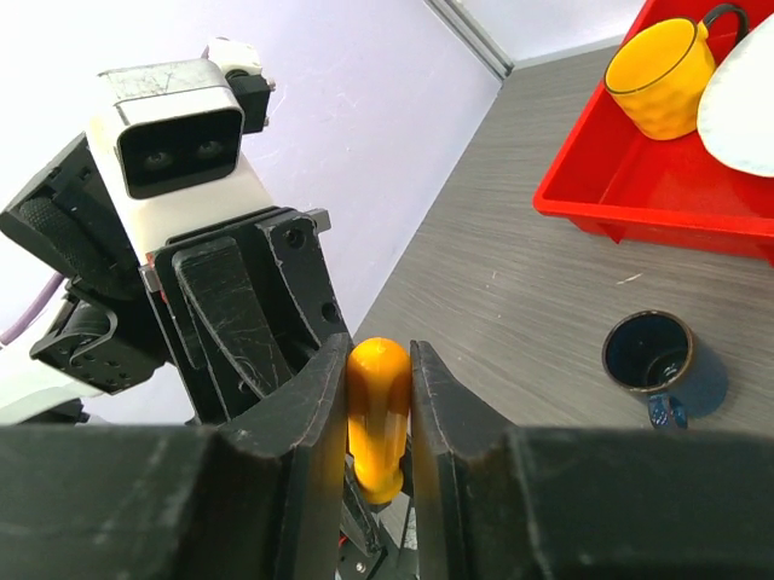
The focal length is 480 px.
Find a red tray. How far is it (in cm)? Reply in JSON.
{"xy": [624, 186], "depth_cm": 51.7}
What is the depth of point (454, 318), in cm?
64.0
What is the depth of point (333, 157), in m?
0.806
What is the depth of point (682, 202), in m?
0.455
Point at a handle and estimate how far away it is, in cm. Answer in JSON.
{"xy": [668, 413], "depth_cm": 31.5}
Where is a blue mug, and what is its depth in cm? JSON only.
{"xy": [654, 357], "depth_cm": 37.9}
